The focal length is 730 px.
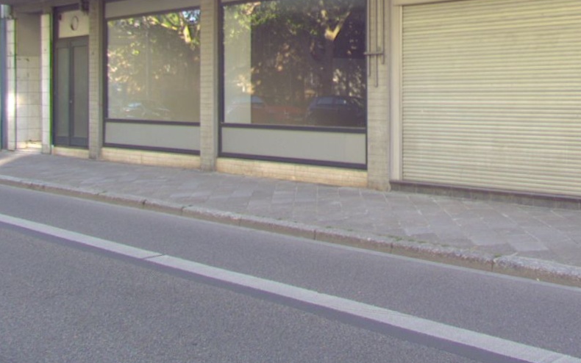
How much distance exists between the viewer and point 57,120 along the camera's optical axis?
17.6 metres

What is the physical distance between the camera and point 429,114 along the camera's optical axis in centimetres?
994

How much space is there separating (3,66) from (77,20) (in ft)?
12.1

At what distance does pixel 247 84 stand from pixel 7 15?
8638mm

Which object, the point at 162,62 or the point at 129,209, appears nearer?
the point at 129,209

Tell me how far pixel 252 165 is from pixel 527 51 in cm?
540

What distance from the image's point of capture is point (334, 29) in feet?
68.6

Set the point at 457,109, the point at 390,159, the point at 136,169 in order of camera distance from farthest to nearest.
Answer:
1. the point at 136,169
2. the point at 390,159
3. the point at 457,109

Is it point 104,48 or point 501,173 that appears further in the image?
point 104,48

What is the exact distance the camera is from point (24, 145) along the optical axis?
19306 mm

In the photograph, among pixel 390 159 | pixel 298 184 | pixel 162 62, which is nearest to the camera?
pixel 390 159

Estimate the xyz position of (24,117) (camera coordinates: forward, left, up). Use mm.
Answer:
(19200, 6696, 1610)

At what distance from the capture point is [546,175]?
8.76m

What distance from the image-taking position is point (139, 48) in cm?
1660

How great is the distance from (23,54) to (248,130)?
29.5 feet

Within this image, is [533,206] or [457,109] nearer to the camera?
[533,206]

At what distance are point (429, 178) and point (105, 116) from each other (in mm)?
8596

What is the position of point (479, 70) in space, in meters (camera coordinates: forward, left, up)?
(9.28, -2.46, 1.38)

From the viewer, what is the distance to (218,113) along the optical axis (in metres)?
13.2

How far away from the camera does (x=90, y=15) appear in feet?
52.6

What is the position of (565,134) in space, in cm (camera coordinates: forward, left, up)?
(855, -329, 53)

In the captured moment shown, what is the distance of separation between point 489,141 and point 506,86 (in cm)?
73

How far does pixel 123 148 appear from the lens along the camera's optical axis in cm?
1565
